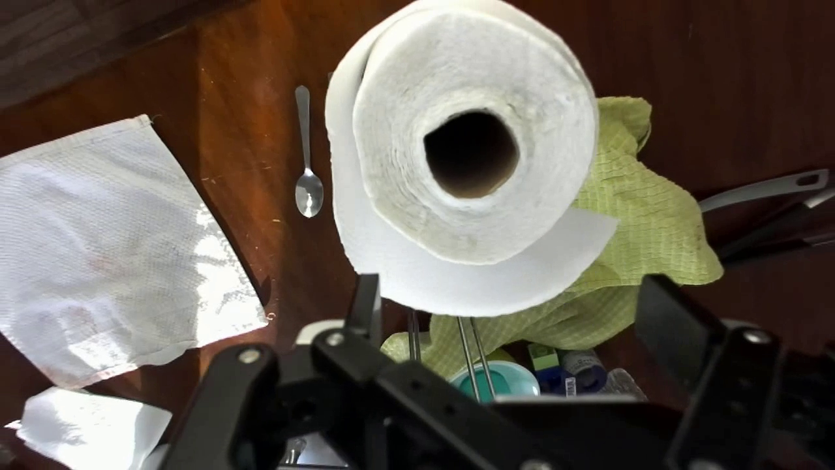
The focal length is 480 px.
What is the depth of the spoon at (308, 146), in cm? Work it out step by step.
Physical span ≈ 13.4 cm
Edge pixels: (308, 89), (309, 217)
Span in the image = sqrt((309 - 308)^2 + (217 - 89)^2) = 128 px
Depth = focal length * physical span / span in the image = 480 * 13.4 / 128 = 50.2 cm
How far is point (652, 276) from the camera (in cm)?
15.3
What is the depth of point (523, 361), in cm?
64.3
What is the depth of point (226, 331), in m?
0.590
